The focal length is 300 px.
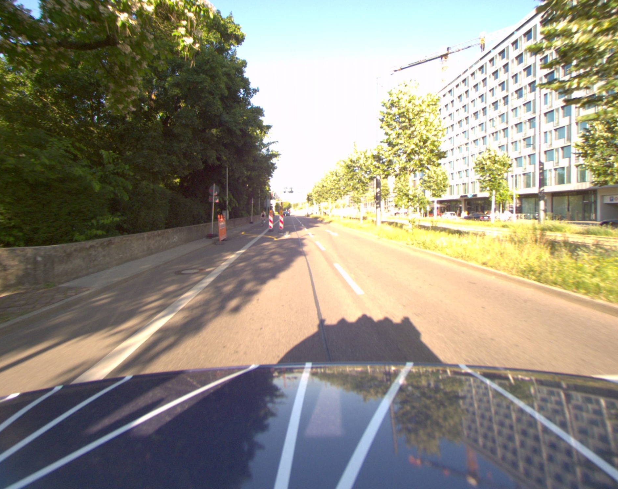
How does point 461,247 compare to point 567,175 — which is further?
point 567,175

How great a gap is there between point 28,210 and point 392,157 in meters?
12.8

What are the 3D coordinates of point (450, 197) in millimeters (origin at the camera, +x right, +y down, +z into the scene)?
(33339, -11201, 69595)

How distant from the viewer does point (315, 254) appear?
1122cm

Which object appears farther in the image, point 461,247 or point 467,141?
point 467,141

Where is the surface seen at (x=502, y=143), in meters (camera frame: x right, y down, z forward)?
(34.46, -18.01, 51.64)

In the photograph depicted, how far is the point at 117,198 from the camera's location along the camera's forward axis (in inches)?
480

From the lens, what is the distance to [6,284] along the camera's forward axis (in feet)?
18.6

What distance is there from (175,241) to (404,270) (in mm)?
9105

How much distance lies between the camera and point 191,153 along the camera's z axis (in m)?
14.5

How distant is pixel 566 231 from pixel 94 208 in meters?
22.4

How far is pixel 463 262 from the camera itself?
313 inches

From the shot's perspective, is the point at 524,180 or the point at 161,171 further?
the point at 524,180

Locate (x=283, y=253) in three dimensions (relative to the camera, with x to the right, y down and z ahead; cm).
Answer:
(-98, 31, 1157)

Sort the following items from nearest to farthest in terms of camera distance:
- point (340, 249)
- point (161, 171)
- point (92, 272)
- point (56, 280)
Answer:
1. point (56, 280)
2. point (92, 272)
3. point (340, 249)
4. point (161, 171)

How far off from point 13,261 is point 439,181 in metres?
35.3

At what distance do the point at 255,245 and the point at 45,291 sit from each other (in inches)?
349

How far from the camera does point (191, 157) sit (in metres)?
15.1

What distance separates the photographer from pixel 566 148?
40457 mm

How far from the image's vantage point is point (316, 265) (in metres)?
8.86

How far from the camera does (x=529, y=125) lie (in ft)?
149

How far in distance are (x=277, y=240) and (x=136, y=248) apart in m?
8.26

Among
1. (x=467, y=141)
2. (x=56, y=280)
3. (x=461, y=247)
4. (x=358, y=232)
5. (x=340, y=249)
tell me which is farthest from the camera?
(x=467, y=141)
